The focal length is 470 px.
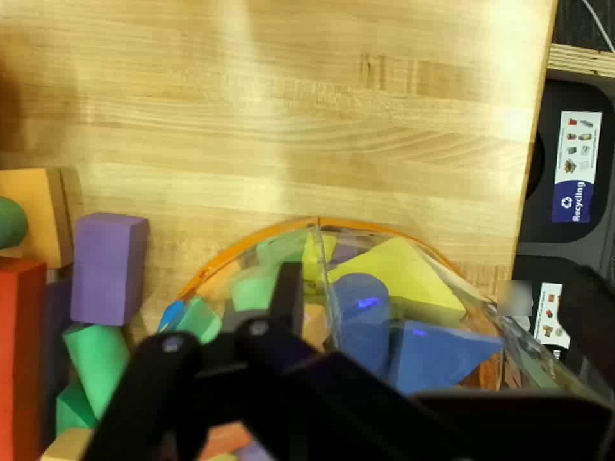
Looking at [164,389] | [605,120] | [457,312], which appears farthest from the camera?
[605,120]

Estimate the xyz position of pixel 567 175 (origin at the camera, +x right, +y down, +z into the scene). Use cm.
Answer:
(50.6, -10.7, 87.7)

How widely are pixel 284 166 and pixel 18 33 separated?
0.707 ft

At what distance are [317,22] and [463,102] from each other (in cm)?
13.2

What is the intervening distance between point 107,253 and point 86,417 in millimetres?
127

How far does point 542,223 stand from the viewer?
89.6 cm

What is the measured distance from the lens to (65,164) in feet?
1.248

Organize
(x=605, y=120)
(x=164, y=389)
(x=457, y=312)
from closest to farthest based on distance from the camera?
(x=164, y=389), (x=457, y=312), (x=605, y=120)

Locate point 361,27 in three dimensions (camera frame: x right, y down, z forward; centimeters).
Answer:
(4.2, -15.8, 36.4)

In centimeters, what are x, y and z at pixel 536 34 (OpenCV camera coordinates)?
(18.5, -15.8, 36.5)

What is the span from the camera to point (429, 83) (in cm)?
37.1

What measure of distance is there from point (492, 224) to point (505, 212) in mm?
14

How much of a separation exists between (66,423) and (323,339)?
0.217m

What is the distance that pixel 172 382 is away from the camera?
9.5 cm

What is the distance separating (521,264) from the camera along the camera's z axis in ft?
3.008

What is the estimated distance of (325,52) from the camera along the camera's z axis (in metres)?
0.366

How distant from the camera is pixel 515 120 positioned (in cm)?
37.5

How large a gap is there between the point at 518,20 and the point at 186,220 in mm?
311

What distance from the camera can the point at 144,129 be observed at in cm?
37.6

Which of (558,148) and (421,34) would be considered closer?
(421,34)

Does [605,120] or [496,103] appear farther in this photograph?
[605,120]

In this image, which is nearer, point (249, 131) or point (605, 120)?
point (249, 131)

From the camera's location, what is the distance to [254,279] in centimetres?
32.9
